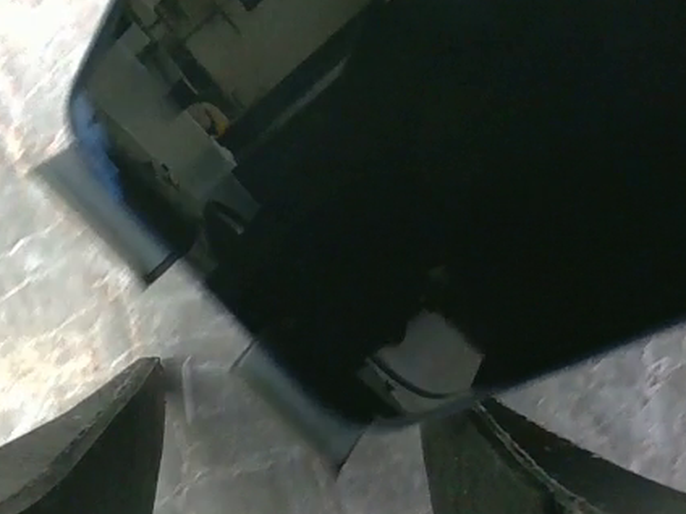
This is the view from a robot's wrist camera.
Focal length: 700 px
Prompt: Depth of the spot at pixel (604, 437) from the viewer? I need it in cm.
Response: The spot at pixel (604, 437) sits about 16.8 cm away.

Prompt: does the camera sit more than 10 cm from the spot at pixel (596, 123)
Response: No.

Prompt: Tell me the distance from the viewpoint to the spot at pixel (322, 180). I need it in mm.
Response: Its depth is about 87 mm.

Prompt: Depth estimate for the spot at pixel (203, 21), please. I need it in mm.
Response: Its depth is about 83 mm.

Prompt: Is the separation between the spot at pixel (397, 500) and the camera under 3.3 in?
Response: No.

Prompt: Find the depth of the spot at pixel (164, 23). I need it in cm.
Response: The camera is 8.6 cm from the spot at pixel (164, 23).

